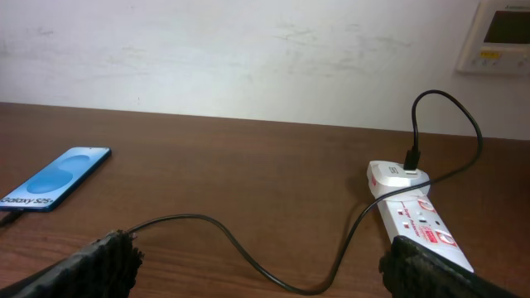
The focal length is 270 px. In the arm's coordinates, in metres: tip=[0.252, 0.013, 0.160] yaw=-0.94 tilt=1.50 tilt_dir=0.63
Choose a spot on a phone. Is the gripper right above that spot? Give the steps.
Phone: pixel (43, 191)
Going straight down, the gripper lands: below the picture
Gap right in the picture ≈ -0.300 m
Gap up in the picture ≈ 0.224 m
Picture right, in the arm's axes = (cos(yaw), sin(yaw)) = (cos(-0.94), sin(-0.94)) = (0.590, -0.808)
Picture up, in the arm's axes = (-sin(yaw), cos(yaw)) = (0.808, 0.590)
Move = gap right * picture right + gap up * picture up = -0.300 * (0.590, -0.808) + 0.224 * (0.808, 0.590) = (0.004, 0.375) m
New position = tip + move = (0.252, 0.013) + (0.004, 0.375) = (0.256, 0.388) m
Distance to move = sqrt(0.004^2 + 0.375^2) = 0.375 m
Lined up (within 0.02 m)? 0.375 >= 0.02, so no
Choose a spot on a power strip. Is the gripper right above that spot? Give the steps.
Power strip: pixel (411, 216)
Going straight down, the gripper lands: below the picture
Gap right in the picture ≈ 0.182 m
Gap up in the picture ≈ 0.180 m
Picture right, in the arm's axes = (cos(yaw), sin(yaw)) = (cos(-0.94), sin(-0.94)) = (0.590, -0.808)
Picture up, in the arm's axes = (-sin(yaw), cos(yaw)) = (0.808, 0.590)
Move = gap right * picture right + gap up * picture up = 0.182 * (0.590, -0.808) + 0.180 * (0.808, 0.590) = (0.253, -0.041) m
New position = tip + move = (0.252, 0.013) + (0.253, -0.041) = (0.505, -0.028) m
Distance to move = sqrt(0.253^2 + (-0.041)^2) = 0.256 m
Lined up (within 0.02 m)? 0.256 >= 0.02, so no
